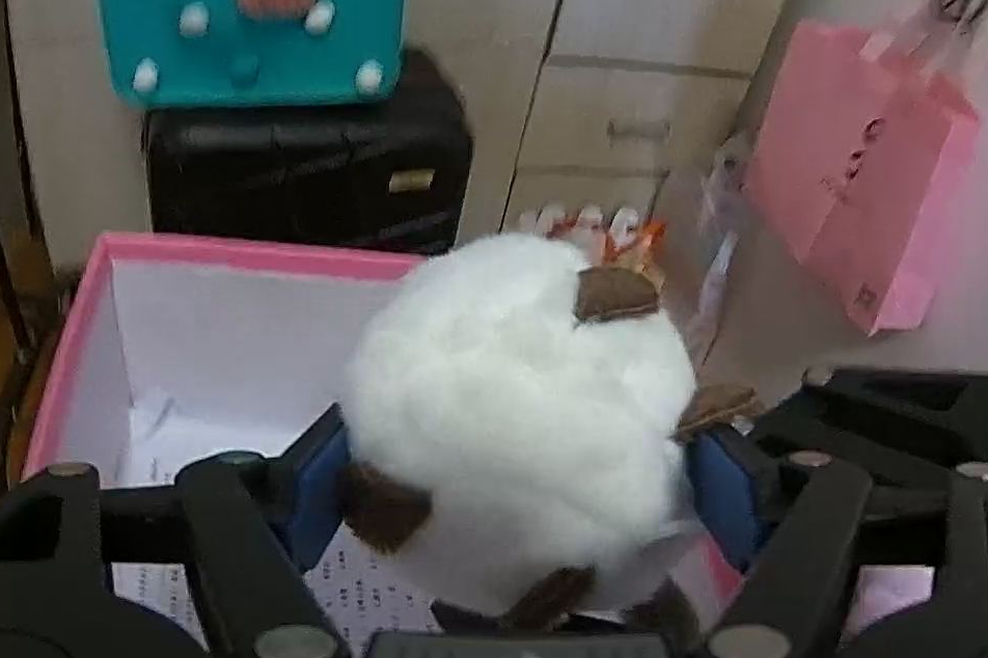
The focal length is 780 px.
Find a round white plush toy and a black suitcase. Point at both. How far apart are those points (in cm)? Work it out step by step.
Round white plush toy: pixel (511, 411), depth ≈ 12.3 cm
Black suitcase: pixel (313, 172), depth ≈ 77.8 cm
Gap across the image ≈ 23.0 cm
Depth gap = 77.8 - 12.3 = 65.5 cm
Total distance = √(gap across the image² + depth gap²) = √(23.0² + 65.5²) = 69.4 cm
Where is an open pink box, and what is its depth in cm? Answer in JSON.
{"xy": [220, 307], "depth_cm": 27.9}
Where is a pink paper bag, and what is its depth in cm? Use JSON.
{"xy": [863, 183], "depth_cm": 80.8}
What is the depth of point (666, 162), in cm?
122.6
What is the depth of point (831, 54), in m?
0.856
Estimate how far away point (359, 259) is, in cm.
27.8
